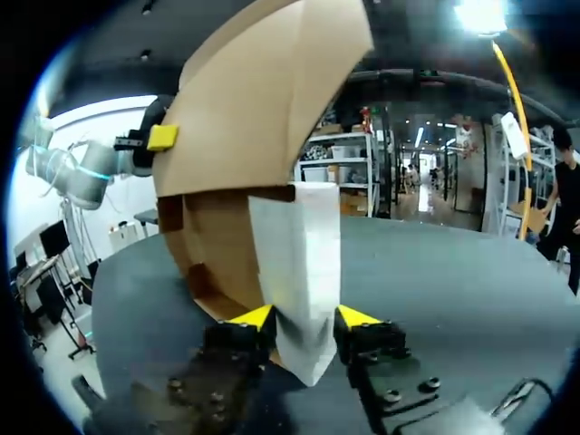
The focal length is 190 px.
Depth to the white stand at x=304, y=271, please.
About 89 millimetres
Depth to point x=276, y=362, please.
About 136 millimetres
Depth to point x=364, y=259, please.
About 315 millimetres
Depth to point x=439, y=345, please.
About 123 millimetres
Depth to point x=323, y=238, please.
About 90 millimetres
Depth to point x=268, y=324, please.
About 98 millimetres
